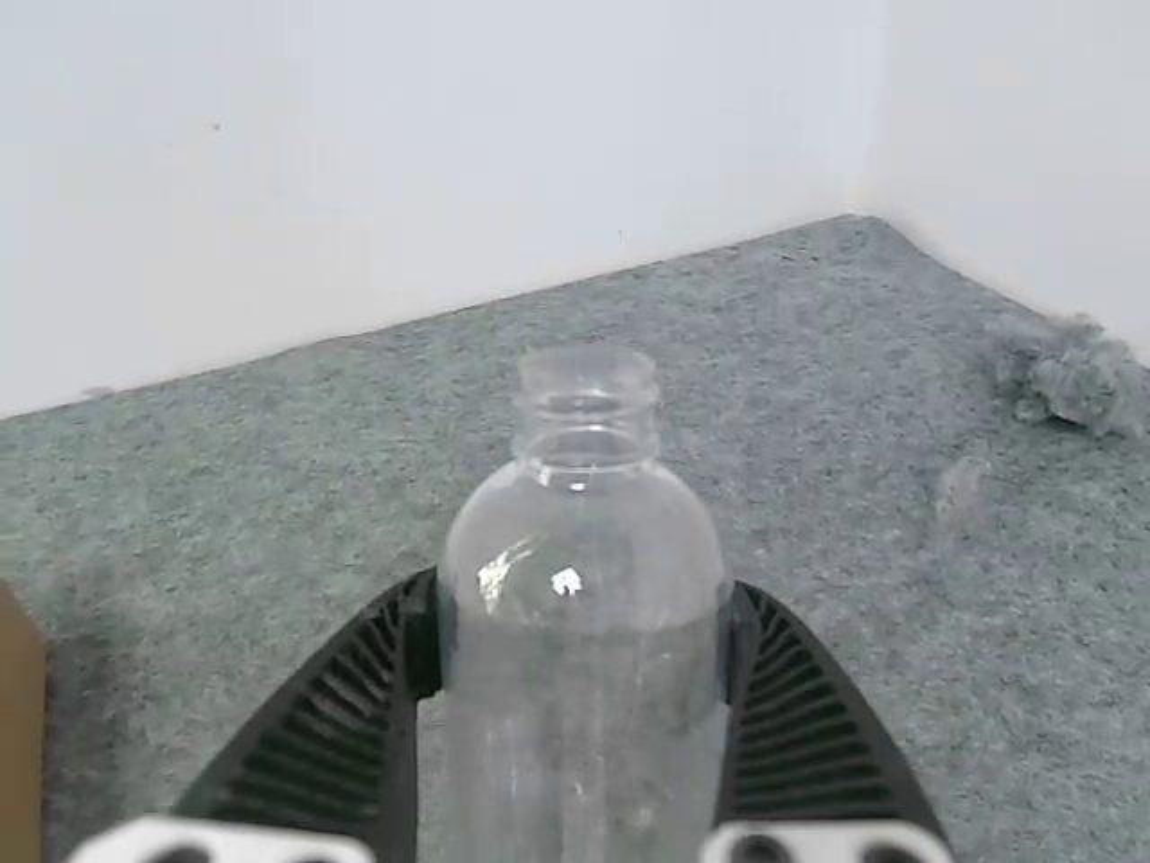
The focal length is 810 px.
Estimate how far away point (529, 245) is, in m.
0.472
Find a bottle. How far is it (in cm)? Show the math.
Location: (584, 588)
Edge pixels: (441, 604), (728, 604)
Apparent span = 728 − 441 = 287 px
Real span ≈ 4.3 cm
Distance from the camera = focal length × real span / apparent span = 810 × 4.3 / 287 = 12.1 cm
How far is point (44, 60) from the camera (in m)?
0.336
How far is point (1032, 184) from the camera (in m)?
0.437
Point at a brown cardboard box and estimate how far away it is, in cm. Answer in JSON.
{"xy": [22, 642], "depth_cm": 26.9}
